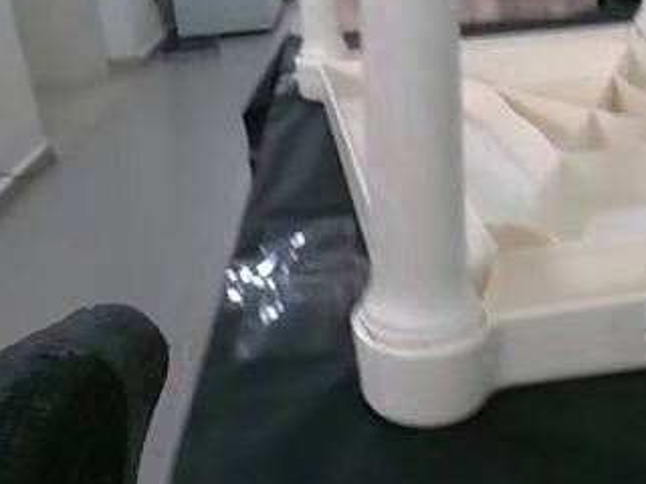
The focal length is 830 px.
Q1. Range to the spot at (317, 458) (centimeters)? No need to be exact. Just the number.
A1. 32

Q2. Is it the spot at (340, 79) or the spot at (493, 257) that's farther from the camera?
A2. spot at (340, 79)

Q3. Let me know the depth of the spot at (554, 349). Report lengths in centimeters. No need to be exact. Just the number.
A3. 33

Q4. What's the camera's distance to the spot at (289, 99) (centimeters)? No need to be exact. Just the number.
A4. 79

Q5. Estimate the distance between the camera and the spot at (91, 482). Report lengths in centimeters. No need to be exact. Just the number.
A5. 8

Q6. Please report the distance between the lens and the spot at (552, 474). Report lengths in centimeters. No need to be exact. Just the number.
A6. 30

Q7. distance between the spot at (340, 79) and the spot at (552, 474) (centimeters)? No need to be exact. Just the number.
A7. 51

